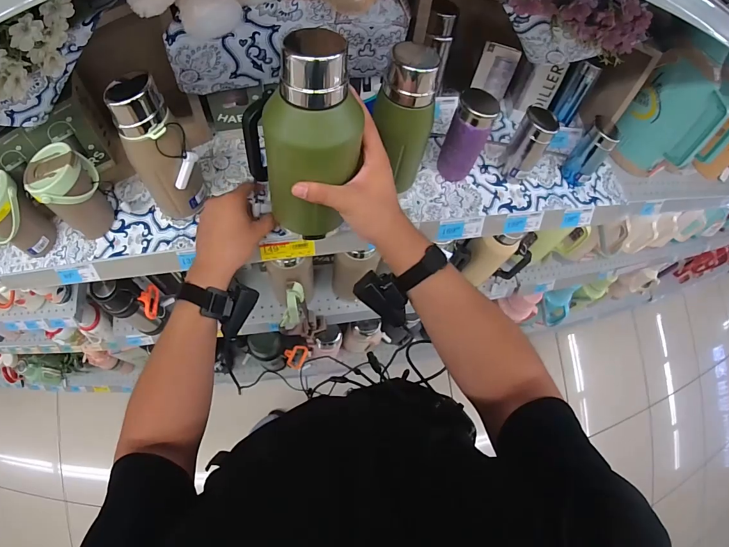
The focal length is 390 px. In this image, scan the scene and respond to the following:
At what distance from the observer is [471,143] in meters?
0.52

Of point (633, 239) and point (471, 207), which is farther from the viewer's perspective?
point (633, 239)

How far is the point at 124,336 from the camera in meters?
0.93

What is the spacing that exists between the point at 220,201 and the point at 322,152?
175 mm

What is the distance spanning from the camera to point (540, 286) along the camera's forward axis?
1.12 m

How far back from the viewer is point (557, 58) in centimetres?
44.7

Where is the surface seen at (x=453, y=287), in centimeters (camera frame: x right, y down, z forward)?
(9.9, 1.5, 43.0)

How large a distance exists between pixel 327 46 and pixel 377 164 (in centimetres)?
14.6

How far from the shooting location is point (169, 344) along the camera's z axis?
0.40m

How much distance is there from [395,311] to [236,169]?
1.088 feet

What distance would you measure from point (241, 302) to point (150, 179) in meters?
0.20

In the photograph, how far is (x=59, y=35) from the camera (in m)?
0.26

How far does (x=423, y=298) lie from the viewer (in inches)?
17.36

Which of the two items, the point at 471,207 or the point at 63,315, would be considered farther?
the point at 63,315

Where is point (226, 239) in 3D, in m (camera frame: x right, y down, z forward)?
(-0.167, -0.041, 0.455)

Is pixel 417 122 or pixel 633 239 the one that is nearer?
pixel 417 122

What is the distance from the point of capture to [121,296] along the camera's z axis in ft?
2.37

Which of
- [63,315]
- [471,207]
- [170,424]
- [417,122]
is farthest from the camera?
[63,315]

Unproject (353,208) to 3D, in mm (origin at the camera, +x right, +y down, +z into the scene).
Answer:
(-11, -68, 407)

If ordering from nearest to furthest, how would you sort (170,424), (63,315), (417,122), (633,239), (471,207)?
(170,424), (417,122), (471,207), (63,315), (633,239)

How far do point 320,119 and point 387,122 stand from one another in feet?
0.42

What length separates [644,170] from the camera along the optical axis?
0.64 m

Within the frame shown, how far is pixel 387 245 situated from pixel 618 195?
0.53 m
